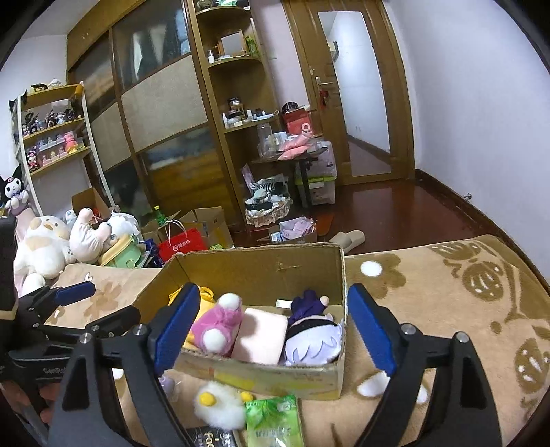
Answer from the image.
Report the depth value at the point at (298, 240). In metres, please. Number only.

1.057

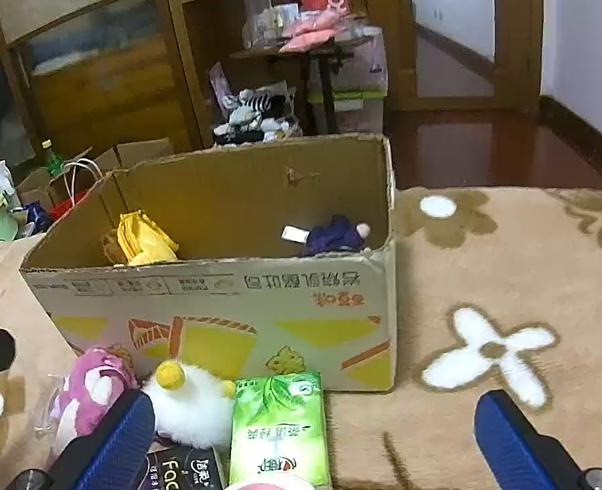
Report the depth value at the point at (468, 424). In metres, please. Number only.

0.204

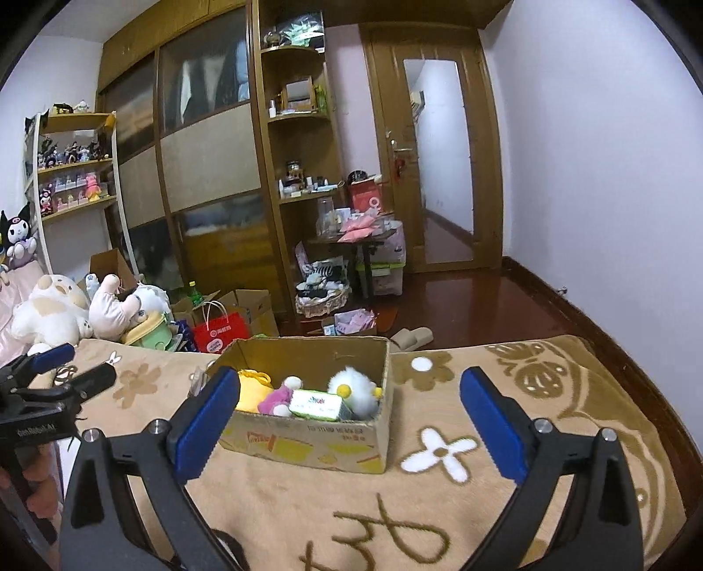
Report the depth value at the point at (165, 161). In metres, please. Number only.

1.139

